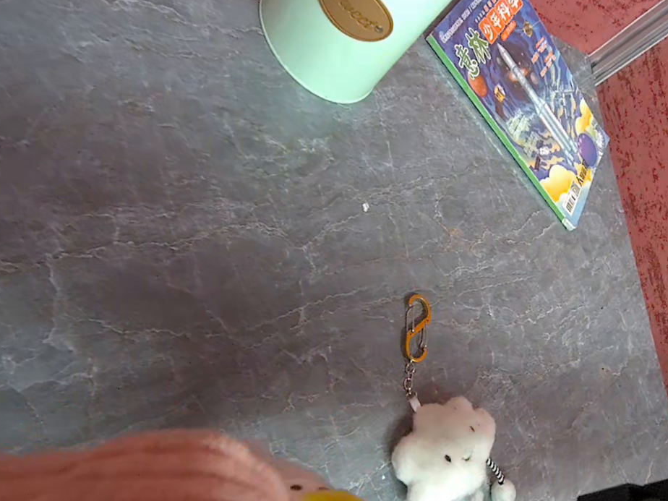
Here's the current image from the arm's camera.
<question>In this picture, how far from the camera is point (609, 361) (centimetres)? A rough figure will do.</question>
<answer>Approximately 52 cm</answer>
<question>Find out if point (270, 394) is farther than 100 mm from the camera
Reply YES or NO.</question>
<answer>YES</answer>
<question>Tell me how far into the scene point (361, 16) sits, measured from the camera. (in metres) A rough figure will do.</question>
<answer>Approximately 0.35 m</answer>
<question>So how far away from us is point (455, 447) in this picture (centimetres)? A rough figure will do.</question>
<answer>Approximately 33 cm</answer>
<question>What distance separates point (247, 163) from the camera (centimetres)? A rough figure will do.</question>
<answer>Approximately 38 cm</answer>
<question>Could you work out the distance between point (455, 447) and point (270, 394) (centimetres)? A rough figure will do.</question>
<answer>Approximately 13 cm</answer>
